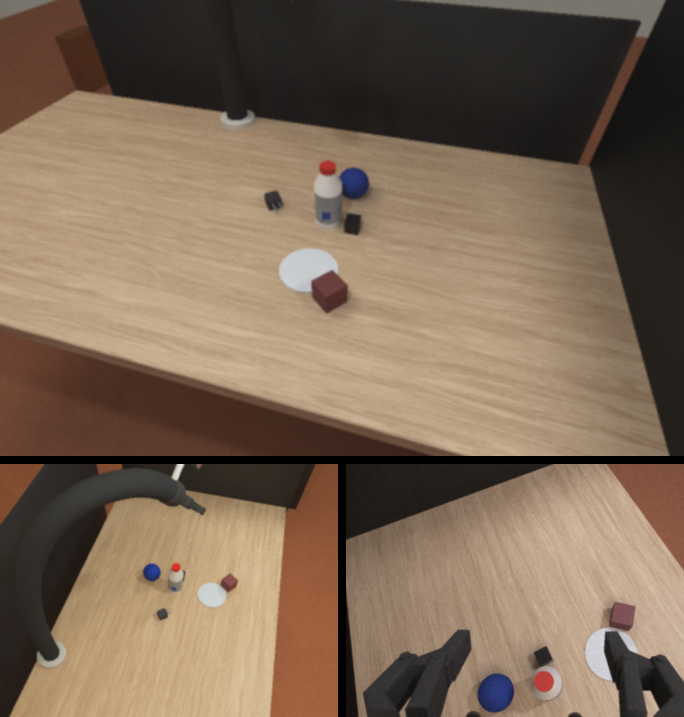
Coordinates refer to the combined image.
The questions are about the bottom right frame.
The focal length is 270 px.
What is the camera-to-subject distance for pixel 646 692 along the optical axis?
503 mm

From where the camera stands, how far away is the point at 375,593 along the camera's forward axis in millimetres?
699

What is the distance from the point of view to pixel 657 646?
20.70 inches

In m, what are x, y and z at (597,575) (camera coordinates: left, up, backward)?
(-0.192, 0.035, -0.605)

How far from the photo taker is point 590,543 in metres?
0.638

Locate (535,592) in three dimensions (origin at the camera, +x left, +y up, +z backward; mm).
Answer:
(-50, -2, -621)

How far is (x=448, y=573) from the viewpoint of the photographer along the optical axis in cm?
68.2

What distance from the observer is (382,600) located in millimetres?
689

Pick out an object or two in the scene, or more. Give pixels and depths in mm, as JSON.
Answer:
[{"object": "coaster", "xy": [597, 652], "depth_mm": 543}, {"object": "bottle", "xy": [547, 683], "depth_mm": 420}, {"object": "ball", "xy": [495, 692], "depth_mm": 497}, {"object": "cube", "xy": [543, 656], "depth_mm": 539}, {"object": "block", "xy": [622, 616], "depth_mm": 520}]

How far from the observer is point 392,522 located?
30.42 inches

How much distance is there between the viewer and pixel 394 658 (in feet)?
2.068
